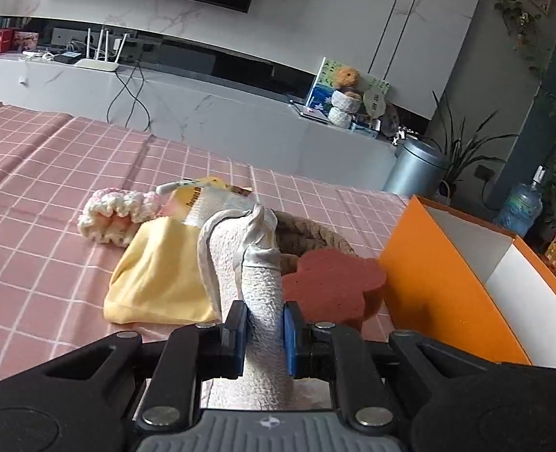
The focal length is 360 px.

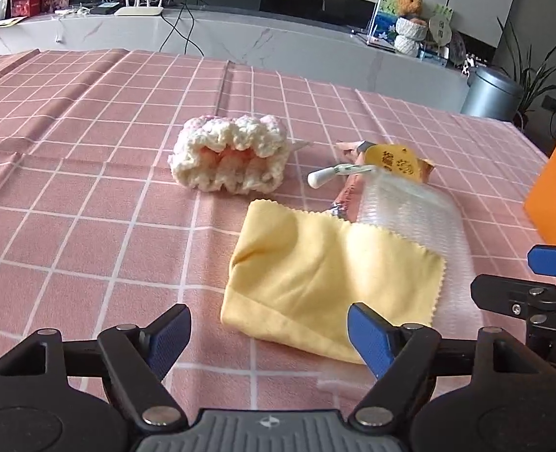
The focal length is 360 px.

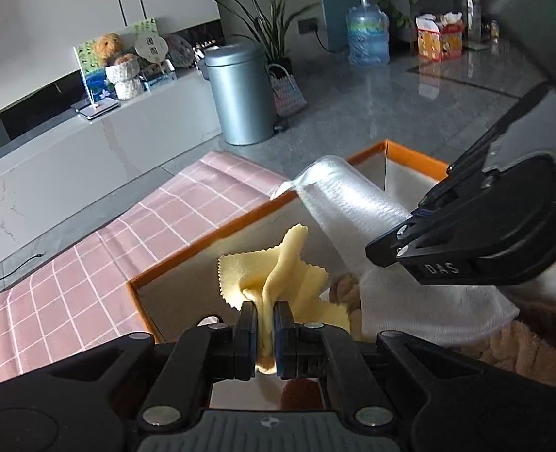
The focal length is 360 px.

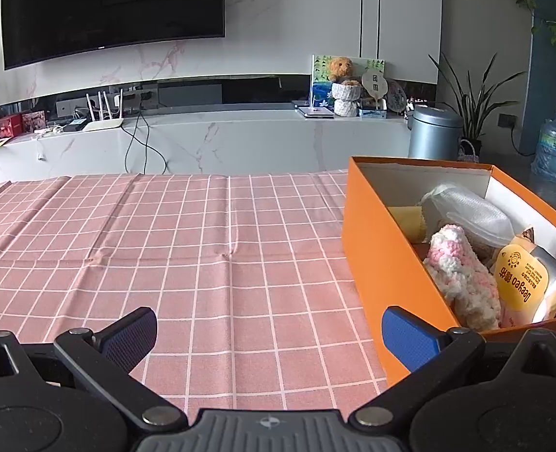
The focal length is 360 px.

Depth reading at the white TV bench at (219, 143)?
Estimated at 1.57 metres.
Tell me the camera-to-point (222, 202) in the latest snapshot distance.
I'd say 0.56 metres.
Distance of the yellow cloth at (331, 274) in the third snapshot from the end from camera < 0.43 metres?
Yes
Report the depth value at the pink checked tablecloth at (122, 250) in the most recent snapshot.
About 0.44 metres.
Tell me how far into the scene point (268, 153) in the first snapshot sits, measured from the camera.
It's about 1.61 metres away.
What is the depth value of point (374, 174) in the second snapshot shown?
0.21 metres or so.
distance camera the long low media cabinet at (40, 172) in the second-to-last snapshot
1.10 metres from the camera.
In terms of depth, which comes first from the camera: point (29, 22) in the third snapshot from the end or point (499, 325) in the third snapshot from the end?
Point (499, 325) in the third snapshot from the end is closer to the camera.
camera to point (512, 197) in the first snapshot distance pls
Point (512, 197) in the first snapshot sits about 2.14 metres away.
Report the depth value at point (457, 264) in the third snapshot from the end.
0.20 metres from the camera.
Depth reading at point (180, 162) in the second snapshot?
I'd say 0.22 metres.
